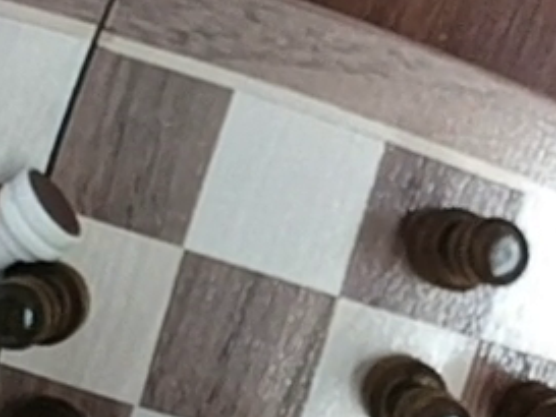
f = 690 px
Need depth of point (485, 159) from the camera. -> Maybe 130 mm.
what is distance between point (406, 192) and point (339, 161) -> Somewhere around 14 mm.
Let me know the depth of point (339, 161). -> Roughly 127 mm from the viewpoint.
Distance from camera: which is greater, point (161, 104) or point (530, 5)? -> Point (530, 5) is the more distant one.
Length of the straight line joining point (302, 369) and point (485, 159)? -> 54 mm or so.
Checking: how far is point (302, 369) from my camera right now? -> It's about 125 mm away.
